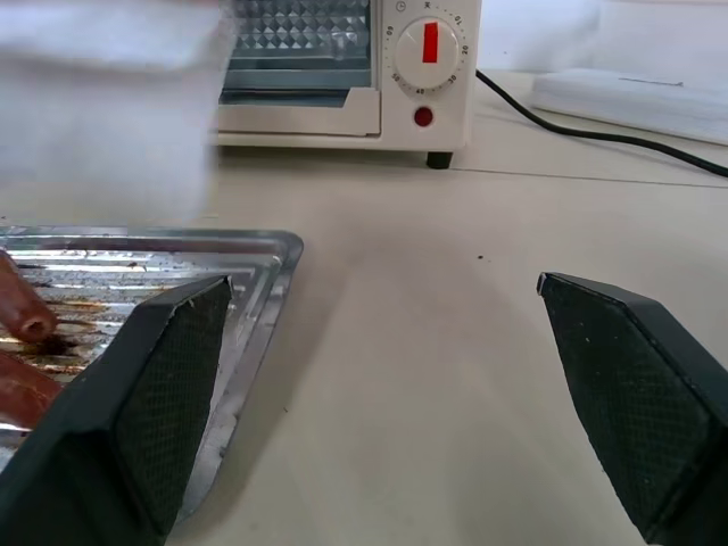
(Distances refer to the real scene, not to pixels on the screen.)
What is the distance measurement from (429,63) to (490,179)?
91 mm

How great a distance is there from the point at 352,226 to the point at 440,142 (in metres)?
0.09

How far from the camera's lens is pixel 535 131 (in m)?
0.38

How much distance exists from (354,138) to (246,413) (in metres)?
0.20

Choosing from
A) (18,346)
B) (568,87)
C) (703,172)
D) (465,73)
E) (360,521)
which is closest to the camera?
(360,521)

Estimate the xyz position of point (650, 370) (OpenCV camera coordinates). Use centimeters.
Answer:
(4.4, 1.5, 6.5)

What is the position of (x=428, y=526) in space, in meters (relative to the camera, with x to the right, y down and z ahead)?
(0.020, 0.071, 0.124)

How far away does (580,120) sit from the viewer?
39.7 cm

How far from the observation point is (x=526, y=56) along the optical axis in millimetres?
586

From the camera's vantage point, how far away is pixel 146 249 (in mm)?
225

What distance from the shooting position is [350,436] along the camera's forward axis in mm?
148

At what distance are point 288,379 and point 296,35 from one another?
36.8 centimetres

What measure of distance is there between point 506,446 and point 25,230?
25.6 centimetres

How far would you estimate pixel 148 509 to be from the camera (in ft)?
0.21

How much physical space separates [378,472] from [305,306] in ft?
0.28

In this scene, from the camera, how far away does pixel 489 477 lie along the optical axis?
0.445ft

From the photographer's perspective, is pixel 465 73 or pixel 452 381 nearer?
pixel 452 381

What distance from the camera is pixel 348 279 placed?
0.22 meters

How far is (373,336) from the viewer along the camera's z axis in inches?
7.35

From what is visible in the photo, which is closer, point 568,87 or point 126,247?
point 126,247

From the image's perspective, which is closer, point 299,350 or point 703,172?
point 299,350

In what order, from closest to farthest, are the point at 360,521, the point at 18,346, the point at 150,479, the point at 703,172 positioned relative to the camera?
the point at 150,479 < the point at 360,521 < the point at 18,346 < the point at 703,172

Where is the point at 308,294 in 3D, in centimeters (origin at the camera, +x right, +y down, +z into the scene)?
(-2.2, 1.0, 21.0)
